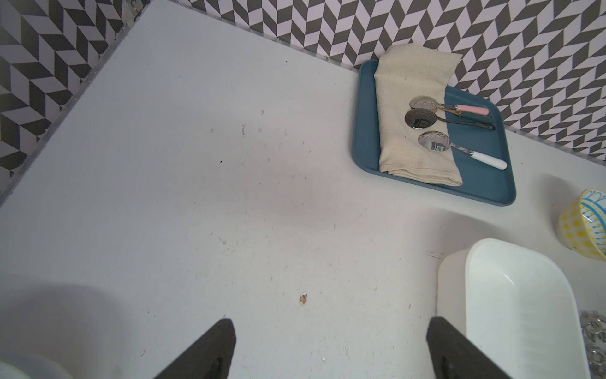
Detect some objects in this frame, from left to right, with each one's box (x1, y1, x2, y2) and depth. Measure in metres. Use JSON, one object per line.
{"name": "blue tray", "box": [352, 60, 516, 206], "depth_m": 0.387}
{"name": "beige cloth napkin", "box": [374, 44, 462, 186], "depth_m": 0.390}
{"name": "metal spoon", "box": [405, 109, 496, 130], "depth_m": 0.380}
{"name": "metal spoon", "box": [410, 96, 489, 116], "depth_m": 0.424}
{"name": "metal spoon", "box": [418, 131, 508, 170], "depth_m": 0.373}
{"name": "white plastic bin", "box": [437, 239, 590, 379], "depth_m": 0.325}

